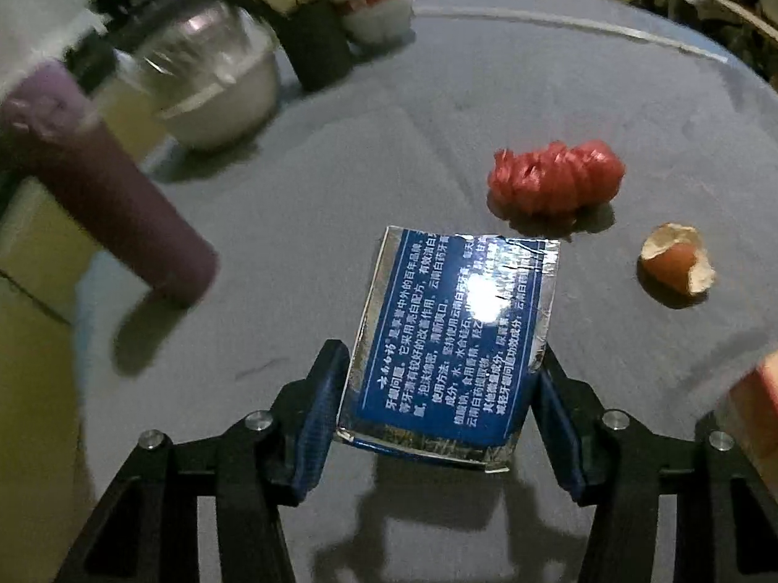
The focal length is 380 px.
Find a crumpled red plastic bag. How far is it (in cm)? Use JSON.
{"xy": [556, 186], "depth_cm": 21.8}
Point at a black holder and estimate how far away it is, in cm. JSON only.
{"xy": [320, 42], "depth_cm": 37.7}
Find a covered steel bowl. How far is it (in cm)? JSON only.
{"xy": [217, 80], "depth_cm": 31.5}
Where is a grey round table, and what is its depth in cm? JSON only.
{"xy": [556, 105], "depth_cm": 31.6}
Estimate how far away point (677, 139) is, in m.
0.267
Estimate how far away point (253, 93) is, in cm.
35.6
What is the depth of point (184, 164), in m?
0.395
